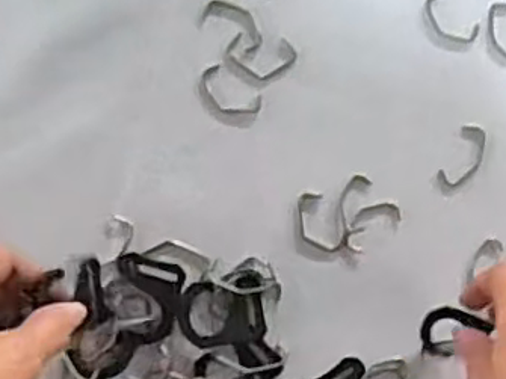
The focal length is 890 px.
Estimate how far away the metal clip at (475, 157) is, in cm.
48.1
